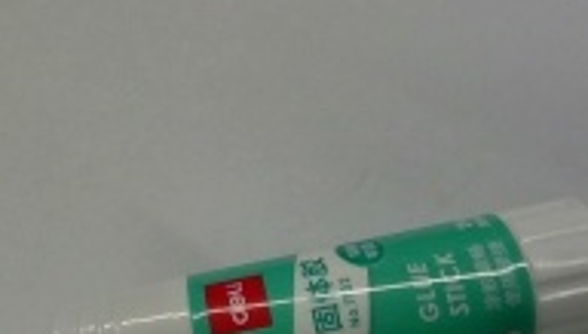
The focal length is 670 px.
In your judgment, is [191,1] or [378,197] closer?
[378,197]

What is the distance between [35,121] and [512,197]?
121mm

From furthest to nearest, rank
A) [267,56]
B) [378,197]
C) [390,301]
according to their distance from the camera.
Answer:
[267,56]
[378,197]
[390,301]

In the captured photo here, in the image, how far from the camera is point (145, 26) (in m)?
0.194

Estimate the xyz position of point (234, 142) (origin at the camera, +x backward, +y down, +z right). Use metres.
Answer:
(-0.166, -0.006, -0.015)

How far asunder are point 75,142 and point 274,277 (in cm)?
7.9

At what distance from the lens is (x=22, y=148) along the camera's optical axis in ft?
0.554

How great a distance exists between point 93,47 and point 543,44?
0.121 metres

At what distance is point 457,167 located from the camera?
0.521 ft

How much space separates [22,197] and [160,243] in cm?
4.0

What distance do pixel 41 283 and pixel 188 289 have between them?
48mm

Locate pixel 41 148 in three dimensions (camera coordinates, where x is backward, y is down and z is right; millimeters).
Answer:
(-169, -5, -67)

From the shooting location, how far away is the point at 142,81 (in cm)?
18.1

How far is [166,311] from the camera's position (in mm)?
113

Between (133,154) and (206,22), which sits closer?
(133,154)

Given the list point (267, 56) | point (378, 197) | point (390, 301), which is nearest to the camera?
point (390, 301)

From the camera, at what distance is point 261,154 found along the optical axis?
164 millimetres

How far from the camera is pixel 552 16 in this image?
7.29 inches

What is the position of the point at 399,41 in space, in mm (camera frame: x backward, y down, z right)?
(-184, -33, 27)

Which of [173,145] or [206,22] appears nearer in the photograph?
[173,145]

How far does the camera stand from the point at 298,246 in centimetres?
14.8

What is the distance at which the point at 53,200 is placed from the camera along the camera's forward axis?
0.159 metres
